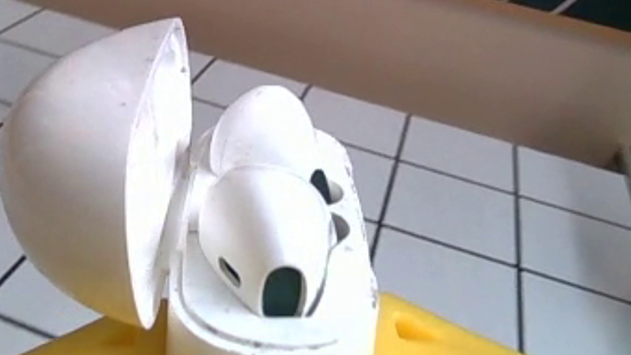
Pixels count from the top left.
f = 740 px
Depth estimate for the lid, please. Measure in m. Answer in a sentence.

As far as I can tell, the lid is 0.067 metres from the camera.

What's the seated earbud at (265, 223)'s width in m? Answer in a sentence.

The true width of the seated earbud at (265, 223) is 0.013 metres.

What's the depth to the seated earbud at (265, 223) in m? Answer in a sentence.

The seated earbud at (265, 223) is at a depth of 0.067 metres.

